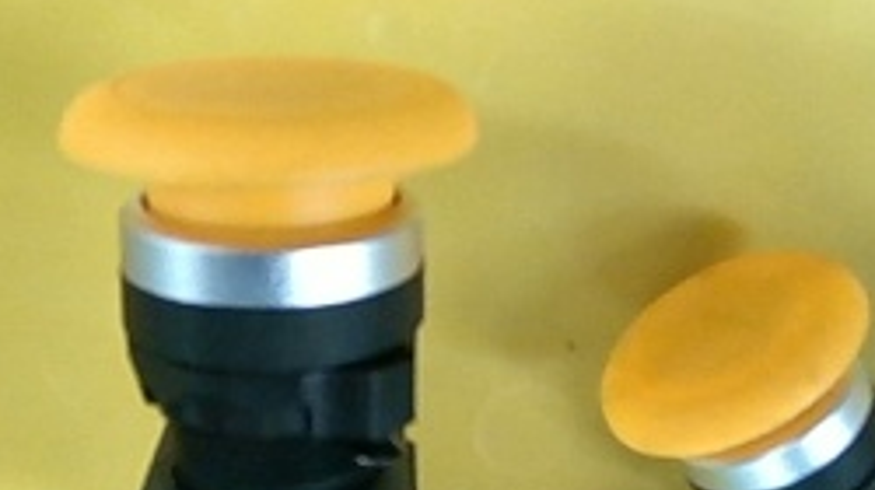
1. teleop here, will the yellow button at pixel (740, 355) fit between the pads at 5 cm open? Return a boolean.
true
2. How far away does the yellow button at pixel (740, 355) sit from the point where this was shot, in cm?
18.1
